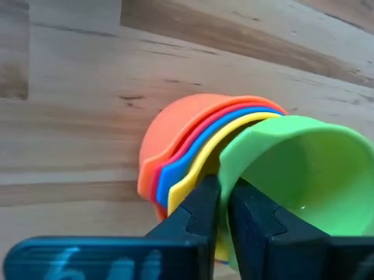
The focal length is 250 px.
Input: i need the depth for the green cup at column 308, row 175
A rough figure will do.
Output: 12 cm
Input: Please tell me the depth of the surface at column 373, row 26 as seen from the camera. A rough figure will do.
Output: 21 cm
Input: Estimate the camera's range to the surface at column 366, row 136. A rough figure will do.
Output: 25 cm
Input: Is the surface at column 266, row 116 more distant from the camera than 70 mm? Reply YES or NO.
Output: YES
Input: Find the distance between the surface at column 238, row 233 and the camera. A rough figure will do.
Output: 8 cm
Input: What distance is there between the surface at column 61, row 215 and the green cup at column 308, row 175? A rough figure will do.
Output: 14 cm
